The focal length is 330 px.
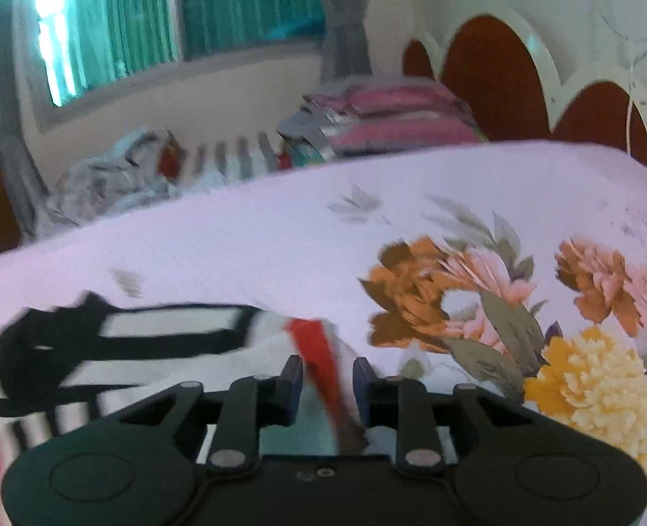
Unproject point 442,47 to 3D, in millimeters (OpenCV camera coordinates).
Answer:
(503, -940, 1141)

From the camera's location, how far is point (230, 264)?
0.877 ft

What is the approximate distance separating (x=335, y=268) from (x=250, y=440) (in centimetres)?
19.9

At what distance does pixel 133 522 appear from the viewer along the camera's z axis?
3.2 cm

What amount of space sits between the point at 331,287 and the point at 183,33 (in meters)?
1.75

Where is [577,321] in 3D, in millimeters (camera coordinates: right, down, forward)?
(184, 39, 185)

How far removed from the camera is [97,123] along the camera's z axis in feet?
4.35

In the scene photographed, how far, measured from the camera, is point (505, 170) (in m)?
0.36

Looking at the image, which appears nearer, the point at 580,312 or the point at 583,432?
the point at 583,432

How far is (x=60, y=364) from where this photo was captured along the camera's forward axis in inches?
7.40

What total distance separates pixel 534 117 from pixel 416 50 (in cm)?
83.6

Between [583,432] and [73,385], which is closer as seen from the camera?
[583,432]

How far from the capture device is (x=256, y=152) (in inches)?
53.42

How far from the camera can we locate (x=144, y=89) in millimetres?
1333

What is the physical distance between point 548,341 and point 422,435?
0.17m

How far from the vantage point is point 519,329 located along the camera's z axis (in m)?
0.19

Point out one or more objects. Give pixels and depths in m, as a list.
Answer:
- floral bedsheet (423,232): 0.281 m

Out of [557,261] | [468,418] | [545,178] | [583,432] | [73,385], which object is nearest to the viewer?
[468,418]
